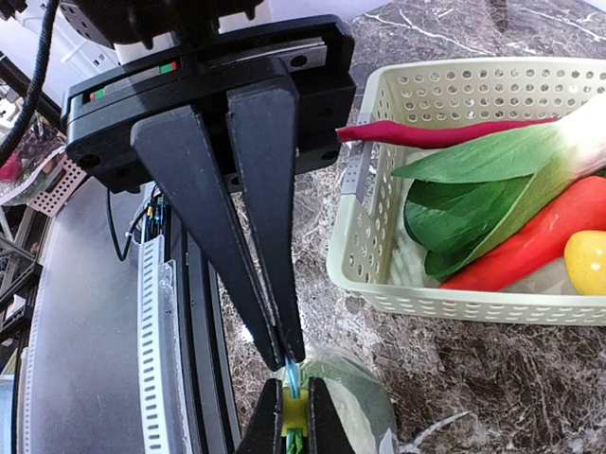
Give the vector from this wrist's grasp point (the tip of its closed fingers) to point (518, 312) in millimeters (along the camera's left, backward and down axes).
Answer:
(-137, -68, 0)

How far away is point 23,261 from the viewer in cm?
250.1

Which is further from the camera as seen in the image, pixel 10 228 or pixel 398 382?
pixel 10 228

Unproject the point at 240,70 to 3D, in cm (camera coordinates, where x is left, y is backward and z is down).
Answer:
(1.6, -8.7, -4.6)

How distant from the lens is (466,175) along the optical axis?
187 millimetres

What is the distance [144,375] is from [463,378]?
318 mm

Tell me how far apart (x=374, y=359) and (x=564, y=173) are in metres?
0.201

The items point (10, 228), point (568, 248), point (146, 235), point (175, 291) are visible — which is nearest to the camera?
point (568, 248)

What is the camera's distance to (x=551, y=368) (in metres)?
0.162

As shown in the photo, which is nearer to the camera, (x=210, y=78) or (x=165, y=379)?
(x=210, y=78)

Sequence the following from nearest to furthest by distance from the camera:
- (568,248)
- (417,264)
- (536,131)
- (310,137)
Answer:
(310,137), (568,248), (536,131), (417,264)

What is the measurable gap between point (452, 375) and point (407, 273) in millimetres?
90

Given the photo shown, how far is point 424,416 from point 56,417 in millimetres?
502

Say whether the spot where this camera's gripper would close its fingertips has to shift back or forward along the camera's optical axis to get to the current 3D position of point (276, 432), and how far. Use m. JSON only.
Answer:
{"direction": "back", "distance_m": 0.029}

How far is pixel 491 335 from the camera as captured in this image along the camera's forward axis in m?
0.196

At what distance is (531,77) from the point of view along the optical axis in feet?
0.682

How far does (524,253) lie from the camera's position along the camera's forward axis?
0.182m

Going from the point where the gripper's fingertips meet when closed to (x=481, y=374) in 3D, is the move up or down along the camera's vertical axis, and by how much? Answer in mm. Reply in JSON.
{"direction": "down", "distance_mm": 51}

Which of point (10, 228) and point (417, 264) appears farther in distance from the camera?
point (10, 228)

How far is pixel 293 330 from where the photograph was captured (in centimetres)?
9.0

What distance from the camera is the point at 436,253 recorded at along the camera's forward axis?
0.211 metres

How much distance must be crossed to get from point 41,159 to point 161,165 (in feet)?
2.351

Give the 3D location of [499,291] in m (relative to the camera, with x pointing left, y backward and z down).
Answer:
(-0.155, -0.208, 0.048)

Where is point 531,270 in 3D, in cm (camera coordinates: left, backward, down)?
(-16.6, -18.3, 3.0)

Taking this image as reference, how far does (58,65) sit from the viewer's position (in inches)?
18.77

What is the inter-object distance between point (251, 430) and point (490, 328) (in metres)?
0.206

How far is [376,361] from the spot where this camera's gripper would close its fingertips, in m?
0.155
